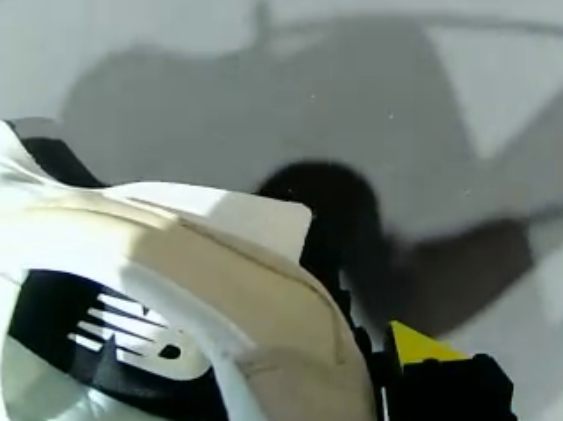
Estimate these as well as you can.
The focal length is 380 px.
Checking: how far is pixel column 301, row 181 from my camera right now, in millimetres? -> 196 millimetres
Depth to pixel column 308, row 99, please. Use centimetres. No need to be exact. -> 19 centimetres
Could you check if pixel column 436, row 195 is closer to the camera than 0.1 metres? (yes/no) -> No
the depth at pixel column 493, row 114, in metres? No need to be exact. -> 0.19 metres
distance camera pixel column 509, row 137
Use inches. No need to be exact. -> 8 inches
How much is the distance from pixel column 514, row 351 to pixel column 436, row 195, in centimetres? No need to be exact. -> 13 centimetres
